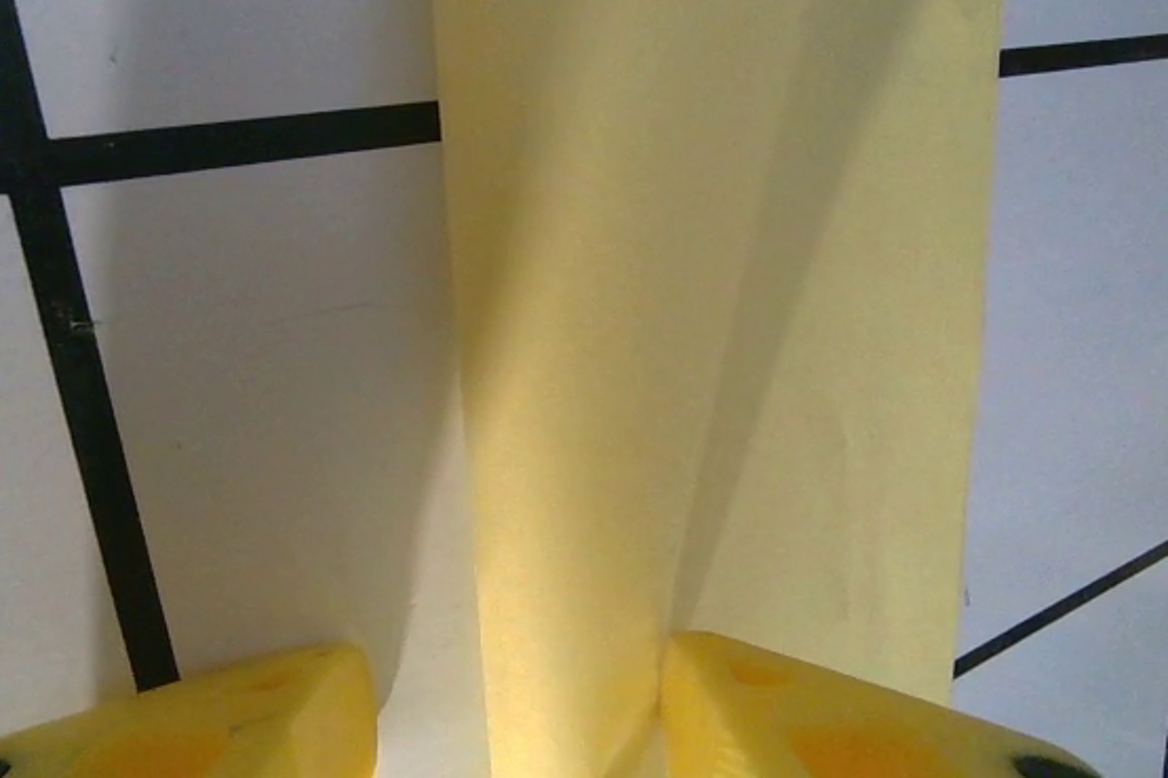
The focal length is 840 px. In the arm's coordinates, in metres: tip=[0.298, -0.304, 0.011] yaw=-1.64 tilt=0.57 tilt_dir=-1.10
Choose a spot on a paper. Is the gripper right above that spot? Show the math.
Paper: at (726, 171)
Where the gripper would land: (487, 655)
Error right in the picture: about 0.031 m
Error up in the picture: about 0.055 m
Picture right, in the arm's axes = (cos(yaw), sin(yaw)) = (cos(-1.64), sin(-1.64)) = (-0.069, -0.998)
Picture up, in the arm's axes = (-sin(yaw), cos(yaw)) = (0.998, -0.069)
Move = error right * picture right + error up * picture up = 0.031 * (-0.069, -0.998) + 0.055 * (0.998, -0.069) = (0.053, -0.035) m
New position = tip + move = (0.298, -0.304) + (0.053, -0.035) = (0.351, -0.339) m
Length of the move = sqrt(0.053^2 + (-0.035)^2) = 0.064 m
Lined up (within 0.02 m)? 0.064 >= 0.02, so no
